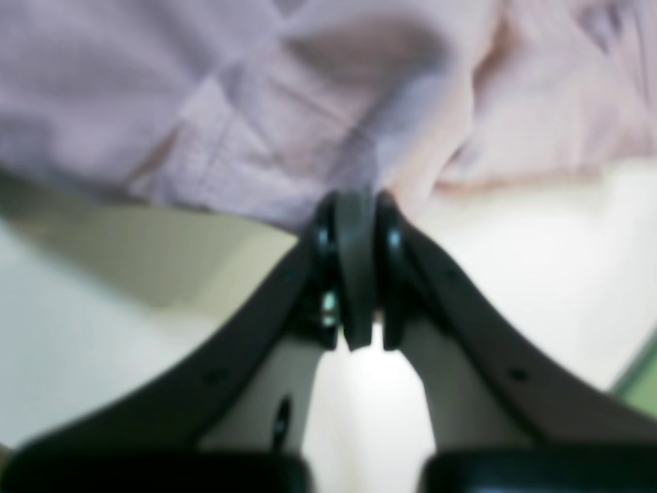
Between the spot at x=557, y=274 and the spot at x=495, y=324, the lens is nearest to the spot at x=495, y=324.
Between the spot at x=29, y=390 and the spot at x=545, y=220, the lens is nearest to the spot at x=29, y=390.
Between the spot at x=649, y=205 and the spot at x=5, y=406, the lens is nearest to the spot at x=5, y=406.
The depth of the spot at x=230, y=223 is 17.9 cm.
In the real scene, the spot at x=230, y=223 and the spot at x=495, y=324 are separated by 13.8 cm, point to point.
The Euclidean distance from the spot at x=557, y=274 to the spot at x=545, y=220 measures 4.1 cm.
